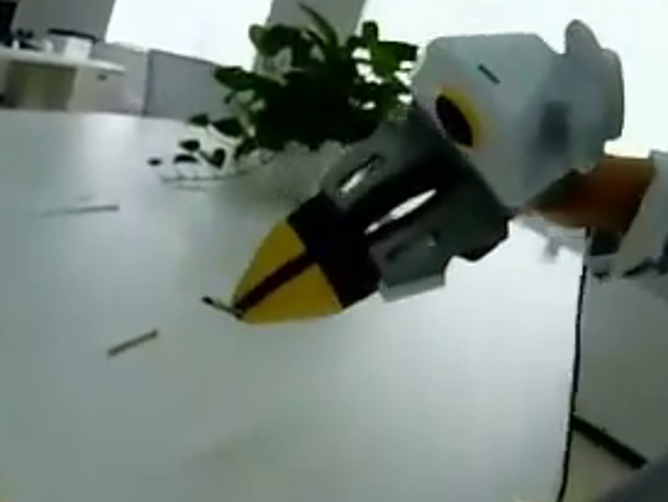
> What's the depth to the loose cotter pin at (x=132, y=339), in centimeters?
I'd estimate 36 cm.
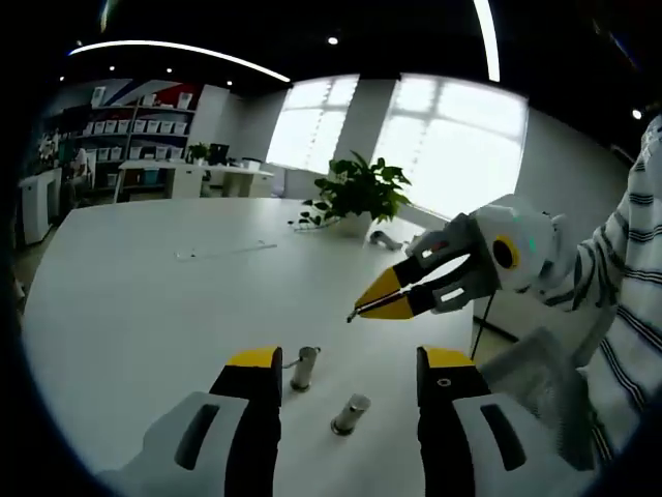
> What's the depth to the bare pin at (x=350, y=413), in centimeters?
I'd estimate 17 cm.
